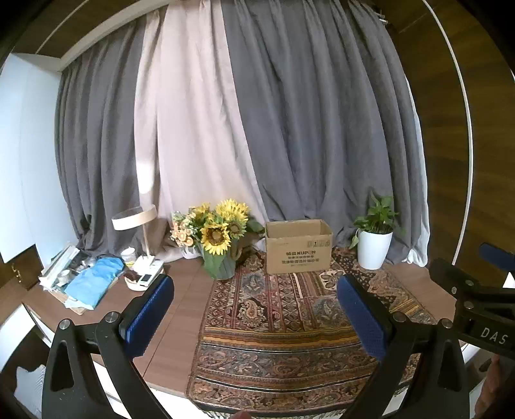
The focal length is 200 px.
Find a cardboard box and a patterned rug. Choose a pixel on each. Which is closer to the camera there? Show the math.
Cardboard box: at (297, 246), depth ≈ 64.8 cm
Patterned rug: at (279, 349), depth ≈ 38.6 cm
Depths: 38.6 < 64.8
Closer to the camera: patterned rug
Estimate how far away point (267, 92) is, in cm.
57.3
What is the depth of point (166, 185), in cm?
71.7
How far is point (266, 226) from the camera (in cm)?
77.3
